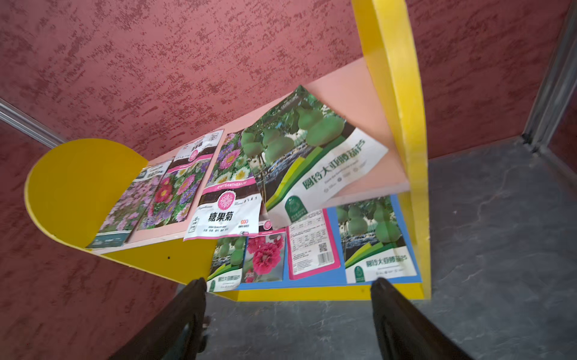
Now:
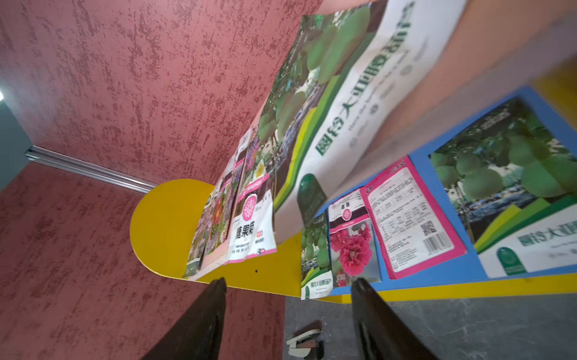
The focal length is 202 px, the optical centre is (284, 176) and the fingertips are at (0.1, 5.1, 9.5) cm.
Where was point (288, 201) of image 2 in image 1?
[277, 207]
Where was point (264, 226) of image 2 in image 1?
[251, 217]
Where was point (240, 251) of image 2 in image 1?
[214, 231]
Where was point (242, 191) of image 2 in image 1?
[215, 184]
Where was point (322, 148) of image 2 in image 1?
[307, 185]
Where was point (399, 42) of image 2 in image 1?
[354, 154]
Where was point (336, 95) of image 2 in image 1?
[319, 159]
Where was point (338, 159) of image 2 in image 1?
[316, 195]
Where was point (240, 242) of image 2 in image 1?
[214, 224]
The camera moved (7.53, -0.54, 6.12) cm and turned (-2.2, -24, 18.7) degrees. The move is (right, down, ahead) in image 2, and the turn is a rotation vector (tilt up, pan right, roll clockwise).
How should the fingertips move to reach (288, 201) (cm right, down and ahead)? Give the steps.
Same point in image 1: (277, 207)
Lens distortion: small
Without the rotation = (277, 207) rotated by (2.2, 24, -18.7) degrees = (374, 187)
Parallax in x = 374 − 288 = 86 px
Pixels from centre = 374 − 284 = 90 px
Depth = (focal length × move right − pixels from centre × move ahead) / parallax = (202 × 7.53 − 90 × 6.12) / 86 = (1521.06 − 550.8) / 86 = 970.26 / 86 = 11.3 cm
Right of the camera = (x − centre x) × depth / focal length = (288 − 284) × 11.3 / 202 = 0.2 cm
Down from the camera = (y − centre y) × depth / focal length = (201 − 176) × 11.3 / 202 = 1.4 cm
Offset = (right, down, depth) − fingertips = (0.2, 1.4, 11.3) − (0.1, 5.1, 9.5) = (0.1, -3.7, 1.8) cm
Between the fingers? no
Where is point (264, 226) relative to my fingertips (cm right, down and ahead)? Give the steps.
Same point in image 1: (251, 217)
Lens distortion: small
Without the rotation = (251, 217) rotated by (2.2, 24, -18.7) degrees = (350, 205)
Parallax in x = 350 − 264 = 86 px
Pixels from centre = 350 − 284 = 66 px
Depth = (focal length × move right − pixels from centre × move ahead) / parallax = (202 × 7.53 − 66 × 6.12) / 86 = (1521.06 − 403.92) / 86 = 1117.14 / 86 = 13.0 cm
Right of the camera ≈ -1.3 cm
Down from the camera ≈ 3.0 cm
Offset = (right, down, depth) − fingertips = (-1.3, 3.0, 13.0) − (0.1, 5.1, 9.5) = (-1.4, -2.1, 3.5) cm
Between the fingers? no
